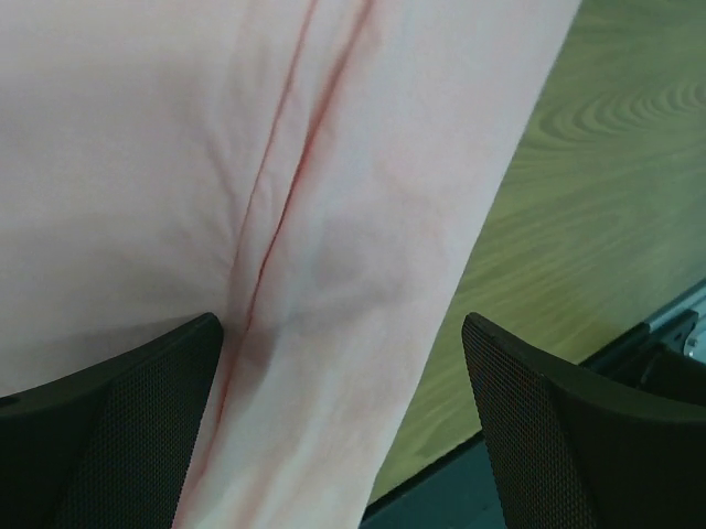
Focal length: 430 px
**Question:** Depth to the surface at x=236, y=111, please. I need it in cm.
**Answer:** 13.6

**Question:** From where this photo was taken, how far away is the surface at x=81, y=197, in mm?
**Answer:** 119

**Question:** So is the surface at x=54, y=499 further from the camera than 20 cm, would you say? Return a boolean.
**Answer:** False

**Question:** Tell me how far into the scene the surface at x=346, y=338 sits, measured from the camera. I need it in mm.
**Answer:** 188

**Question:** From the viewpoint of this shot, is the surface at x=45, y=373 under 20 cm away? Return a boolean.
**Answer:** True

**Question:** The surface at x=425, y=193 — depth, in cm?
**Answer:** 18.9

